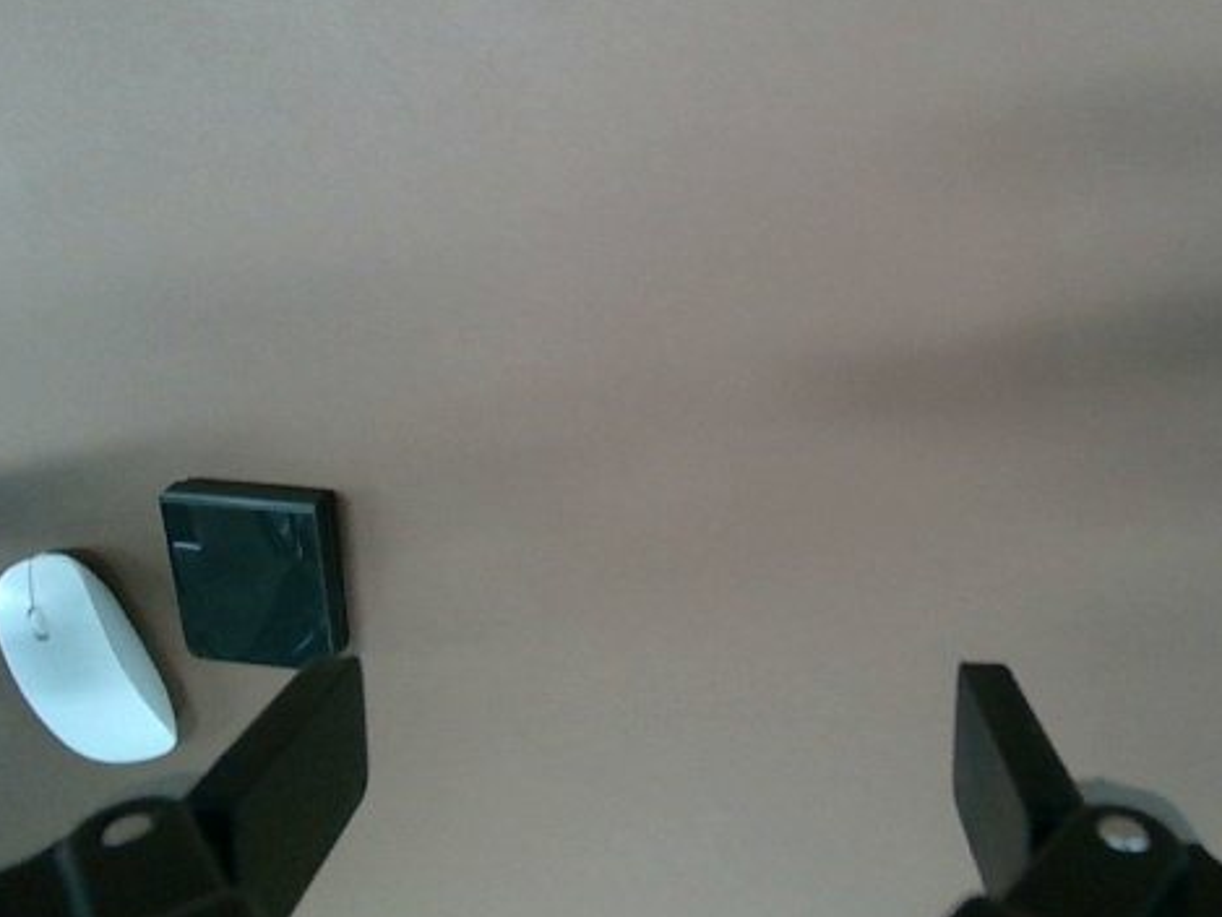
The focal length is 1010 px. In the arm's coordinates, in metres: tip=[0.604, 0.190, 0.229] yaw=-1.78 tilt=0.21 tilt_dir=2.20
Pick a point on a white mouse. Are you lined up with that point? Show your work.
White mouse: at (84, 670)
Going straight down, the gripper lands at: (788, 315)
Error right in the picture ≈ -0.324 m
Error up in the picture ≈ -0.174 m
Picture right, in the arm's axes = (cos(yaw), sin(yaw)) = (cos(-1.78), sin(-1.78)) = (-0.208, -0.978)
Picture up, in the arm's axes = (-sin(yaw), cos(yaw)) = (0.978, -0.208)
Move = error right * picture right + error up * picture up = -0.324 * (-0.208, -0.978) + (-0.174) * (0.978, -0.208) = (-0.103, 0.353) m
New position = tip + move = (0.604, 0.190) + (-0.103, 0.353) = (0.501, 0.543) m
Length of the move = sqrt((-0.103)^2 + 0.353^2) = 0.368 m
Lined up (within 0.02 m)? 0.368 >= 0.02, so no
